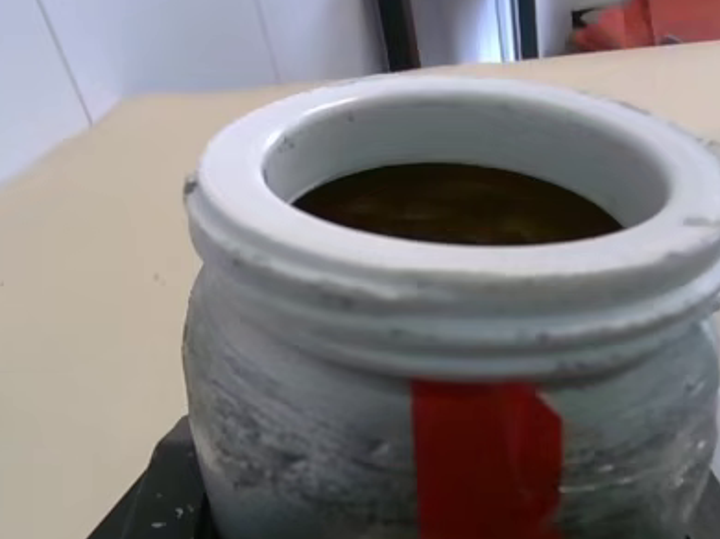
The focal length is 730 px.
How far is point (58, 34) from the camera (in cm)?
73.1
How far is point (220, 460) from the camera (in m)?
0.06
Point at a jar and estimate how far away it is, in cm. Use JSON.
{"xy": [460, 488], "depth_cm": 5.3}
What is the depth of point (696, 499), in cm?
6.2
